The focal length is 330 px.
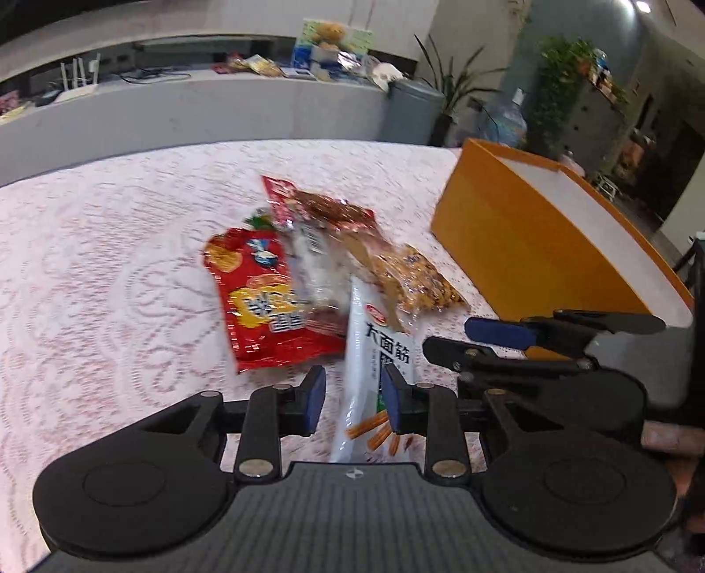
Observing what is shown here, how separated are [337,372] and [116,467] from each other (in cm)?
16.4

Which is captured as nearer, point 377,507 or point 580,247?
point 377,507

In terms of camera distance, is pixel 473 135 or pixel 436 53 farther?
pixel 473 135

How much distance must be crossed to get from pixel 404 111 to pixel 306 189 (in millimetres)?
1233

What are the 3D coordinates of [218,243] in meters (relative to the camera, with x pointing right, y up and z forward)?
(-0.099, 0.036, 0.224)

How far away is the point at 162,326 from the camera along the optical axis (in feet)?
0.63

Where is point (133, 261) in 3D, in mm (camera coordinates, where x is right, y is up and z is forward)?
(-179, 26, 222)

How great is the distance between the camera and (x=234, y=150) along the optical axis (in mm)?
382

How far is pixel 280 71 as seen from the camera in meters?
1.20

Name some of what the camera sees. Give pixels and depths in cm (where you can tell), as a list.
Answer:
- red packet (265,303): 20.6 cm
- pink lace tablecloth (110,264)
- white snack packet (375,353): 19.9 cm
- red-brown packet (326,206): 28.5 cm

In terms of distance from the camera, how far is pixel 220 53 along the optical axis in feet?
4.16

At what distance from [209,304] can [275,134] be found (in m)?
1.36

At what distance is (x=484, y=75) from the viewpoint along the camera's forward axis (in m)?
1.65

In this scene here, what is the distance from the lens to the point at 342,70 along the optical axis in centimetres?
130.4

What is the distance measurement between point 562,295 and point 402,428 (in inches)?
8.47

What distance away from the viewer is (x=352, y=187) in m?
0.38

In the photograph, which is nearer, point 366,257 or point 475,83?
point 366,257

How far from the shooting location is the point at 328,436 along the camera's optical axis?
176mm
